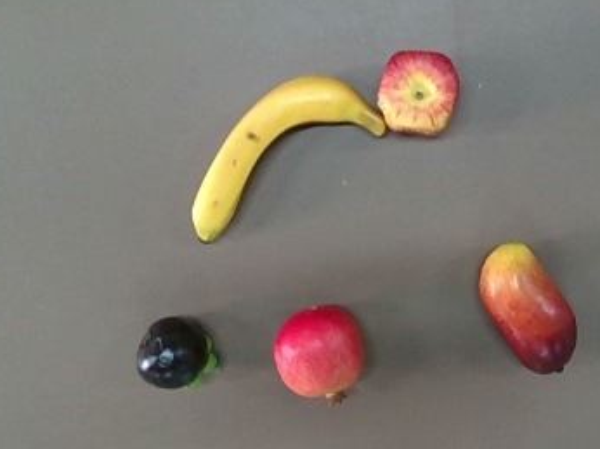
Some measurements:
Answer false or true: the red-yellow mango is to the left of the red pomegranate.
false
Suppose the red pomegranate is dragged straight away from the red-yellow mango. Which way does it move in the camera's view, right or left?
left
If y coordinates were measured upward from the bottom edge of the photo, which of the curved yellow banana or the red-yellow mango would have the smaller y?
the red-yellow mango
